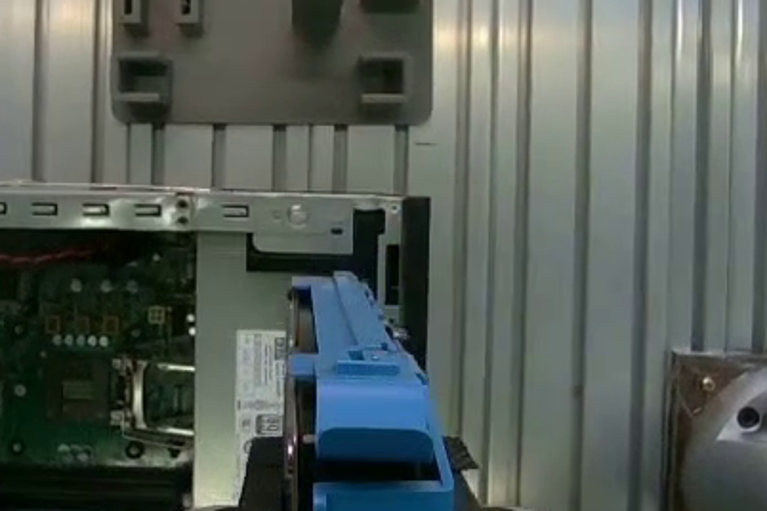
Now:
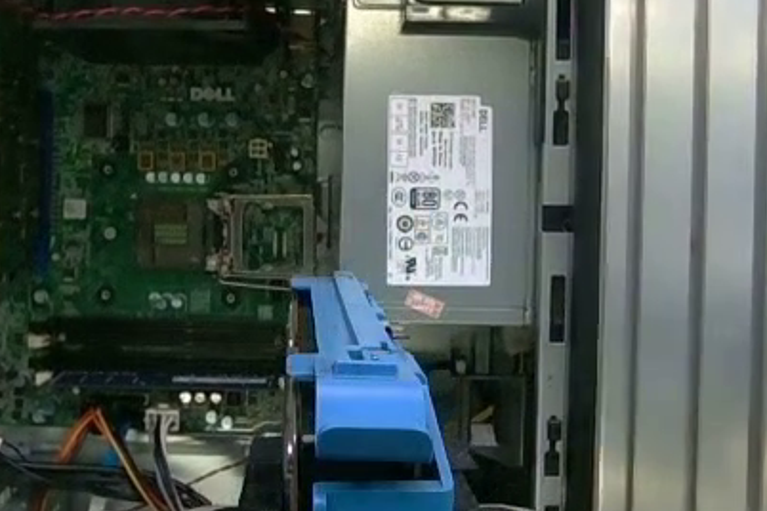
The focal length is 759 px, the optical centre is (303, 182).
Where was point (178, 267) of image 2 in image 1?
[85, 422]
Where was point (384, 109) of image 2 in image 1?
[232, 342]
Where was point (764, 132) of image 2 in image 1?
[641, 289]
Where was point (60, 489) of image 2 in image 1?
out of view
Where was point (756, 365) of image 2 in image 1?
[632, 508]
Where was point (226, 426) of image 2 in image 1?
out of view
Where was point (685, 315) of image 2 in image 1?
[566, 462]
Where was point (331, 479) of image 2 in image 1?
on the gripper
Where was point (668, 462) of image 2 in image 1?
out of view
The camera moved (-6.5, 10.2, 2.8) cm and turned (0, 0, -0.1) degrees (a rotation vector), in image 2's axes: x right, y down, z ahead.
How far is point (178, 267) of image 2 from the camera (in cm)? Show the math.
Same point in image 1: (85, 422)
Lens distortion: small
Corrected for the turn = (85, 422) rotated by (0, 0, 0.1) degrees = (85, 422)
Disparity in y = 422 - 267 = 155 px
Pixels from centre = 422 - 182 = 240 px
Depth = (focal length · move down - pixels from centre · move ahead) / disparity = (759 · 10.2 - 240 · 2.8) / 155 = (7741.8 - 672) / 155 = 7069.8 / 155 = 45.6 cm
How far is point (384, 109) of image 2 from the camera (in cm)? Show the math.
Same point in image 1: (232, 342)
Lens distortion: small
Corrected for the turn = (232, 342) rotated by (0, 0, 0.1) degrees = (232, 342)
Disparity in y = 342 - 109 = 233 px
Pixels from centre = 342 - 182 = 160 px
Depth = (focal length · move down - pixels from centre · move ahead) / disparity = (759 · 10.2 - 160 · 2.8) / 233 = (7741.8 - 448) / 233 = 7293.8 / 233 = 31.3 cm
